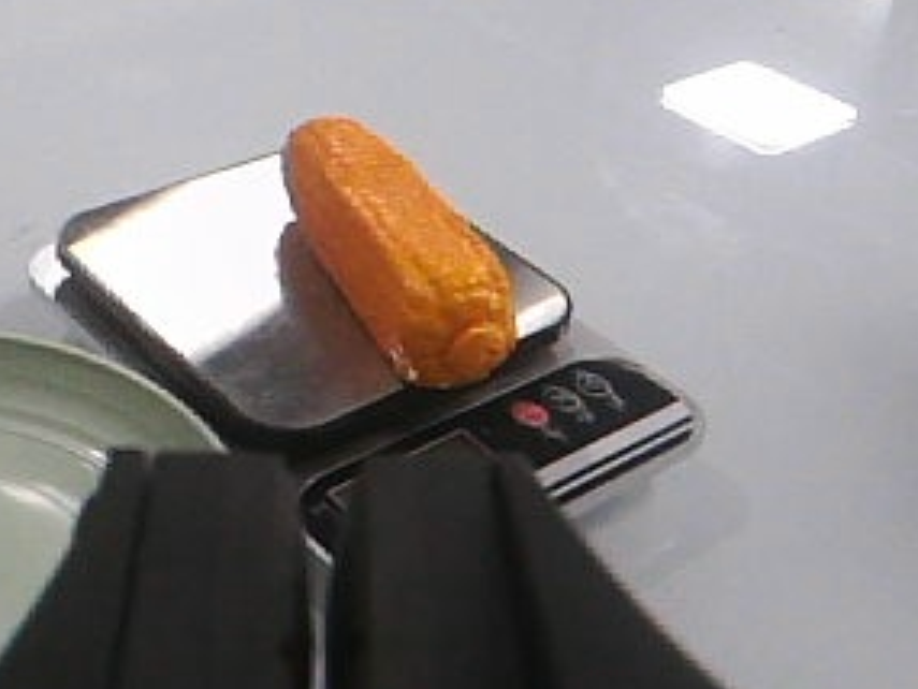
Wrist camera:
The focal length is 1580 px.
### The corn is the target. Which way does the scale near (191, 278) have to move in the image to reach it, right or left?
right

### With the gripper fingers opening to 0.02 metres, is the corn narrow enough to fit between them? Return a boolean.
false

